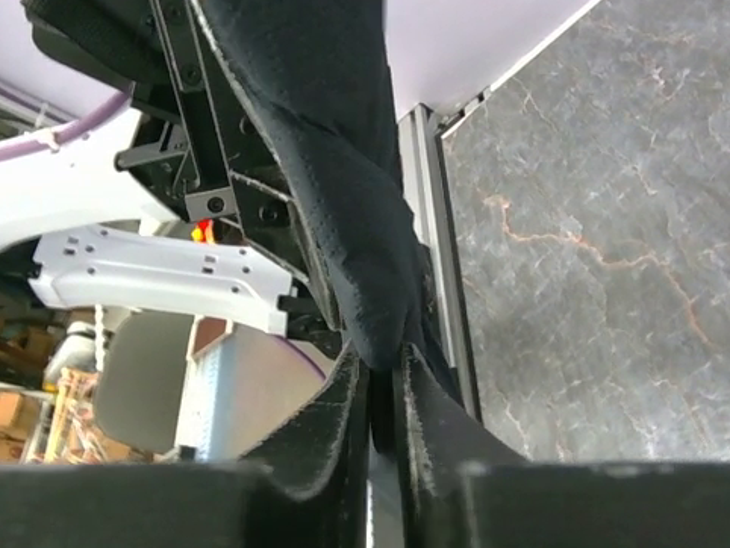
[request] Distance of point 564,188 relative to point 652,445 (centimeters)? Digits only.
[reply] 22.6
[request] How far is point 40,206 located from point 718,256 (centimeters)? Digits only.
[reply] 42.5
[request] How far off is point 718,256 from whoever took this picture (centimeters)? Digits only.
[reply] 36.9
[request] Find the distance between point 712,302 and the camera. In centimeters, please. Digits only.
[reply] 36.1
